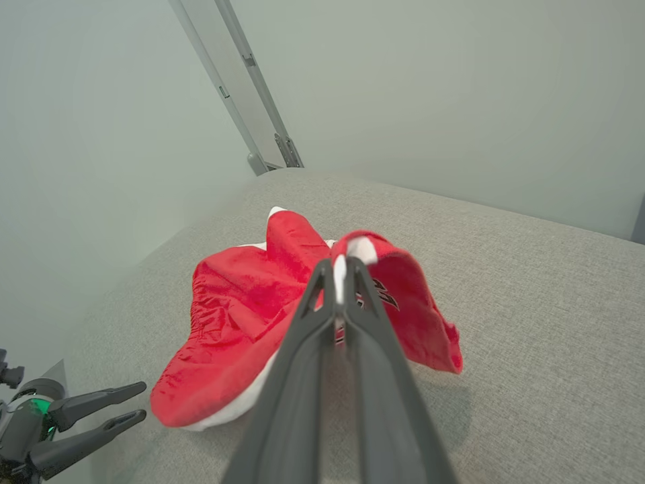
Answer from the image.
Operator: distance from camera to the spot at x=286, y=191?
Robot: 55.6 centimeters
Operator: Which is further into the scene, the spot at x=277, y=177 or the spot at x=336, y=78?
Robot: The spot at x=336, y=78
Operator: Which sits further from the lens, the spot at x=297, y=149 or the spot at x=490, y=158?
Robot: The spot at x=297, y=149
